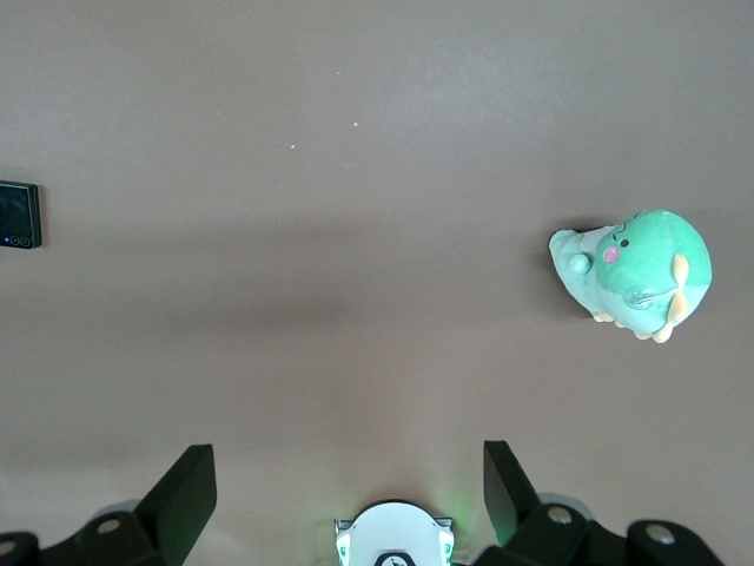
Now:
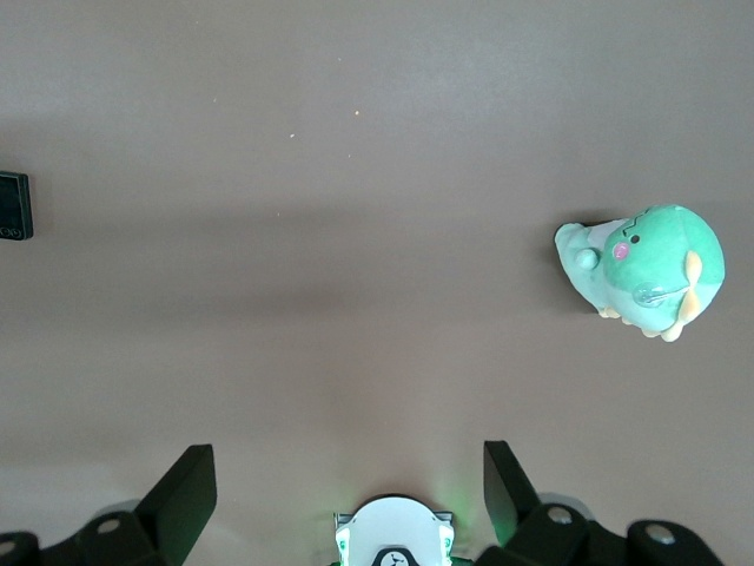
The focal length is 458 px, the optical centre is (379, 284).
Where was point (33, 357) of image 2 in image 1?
[39, 364]
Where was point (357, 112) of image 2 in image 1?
[356, 124]
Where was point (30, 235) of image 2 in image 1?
[38, 244]
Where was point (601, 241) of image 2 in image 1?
[593, 246]
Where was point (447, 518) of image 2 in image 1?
[447, 524]
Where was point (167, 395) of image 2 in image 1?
[170, 401]
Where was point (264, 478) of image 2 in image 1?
[265, 483]
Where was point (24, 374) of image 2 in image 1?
[30, 380]
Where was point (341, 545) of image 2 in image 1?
[341, 551]
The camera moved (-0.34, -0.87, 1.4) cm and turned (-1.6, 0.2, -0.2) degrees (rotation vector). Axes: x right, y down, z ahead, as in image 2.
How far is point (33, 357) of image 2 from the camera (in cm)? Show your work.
Match in image 1: (39, 364)
Lens distortion: small
With the camera's turn undone = (39, 364) rotated by (1.6, -0.2, 0.2) degrees = (38, 350)
Disparity in y = 350 - 357 = -7 px, too small to triangulate
Depth by eye ≈ 64.1 cm
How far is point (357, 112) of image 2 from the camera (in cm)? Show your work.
Match in image 1: (356, 124)
Lens distortion: small
With the camera's turn undone = (356, 124) rotated by (1.6, -0.2, 0.2) degrees = (355, 109)
Disparity in y = 109 - 112 = -3 px, too small to triangulate
Depth by eye ≈ 53.5 cm
